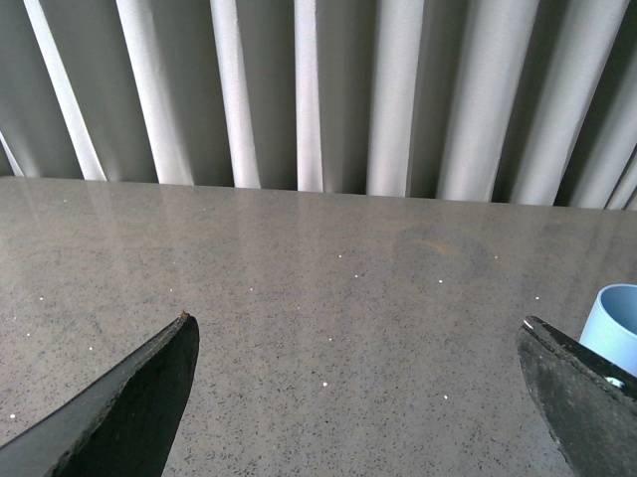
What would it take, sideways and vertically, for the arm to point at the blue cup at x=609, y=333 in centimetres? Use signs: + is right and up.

22.1, -14.7

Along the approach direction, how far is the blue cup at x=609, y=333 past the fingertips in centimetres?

15.5

